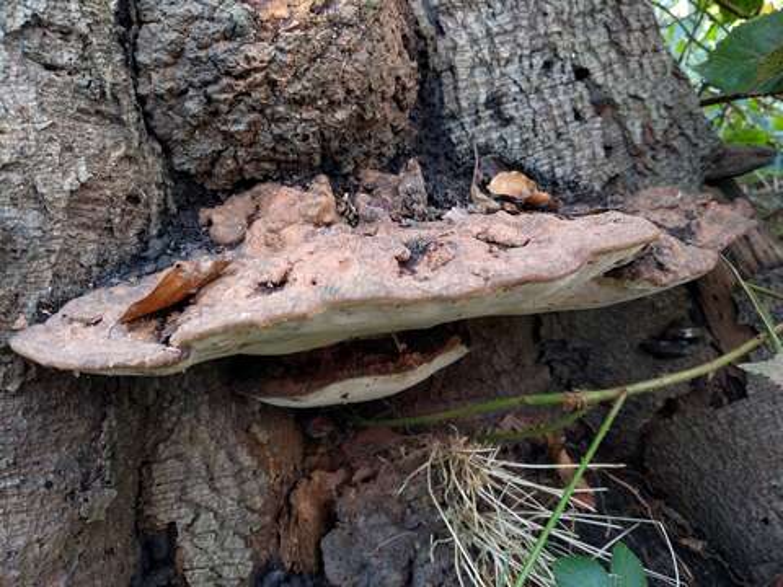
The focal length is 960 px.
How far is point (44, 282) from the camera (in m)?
0.591
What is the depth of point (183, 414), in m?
0.670
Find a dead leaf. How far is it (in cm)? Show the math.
Pixel: (176, 287)
Endpoints: (119, 320), (225, 260)
Apparent span = sqrt((225 - 119)^2 + (320 - 260)^2) = 122 px
Physical span: about 6.9 cm
Distance = focal length * physical span / apparent span = 960 * 6.9 / 122 = 54.3 cm
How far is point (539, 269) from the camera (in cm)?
50.8
